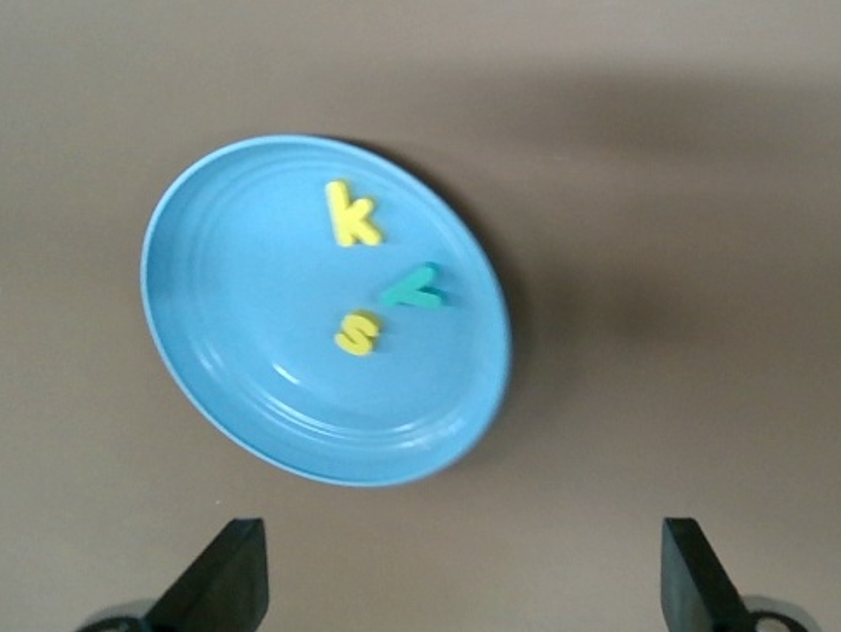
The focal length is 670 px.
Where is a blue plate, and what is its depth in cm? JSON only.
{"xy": [352, 362], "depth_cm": 36.8}
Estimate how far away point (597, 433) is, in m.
0.366
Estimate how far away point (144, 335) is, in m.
0.394
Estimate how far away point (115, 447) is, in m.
0.435
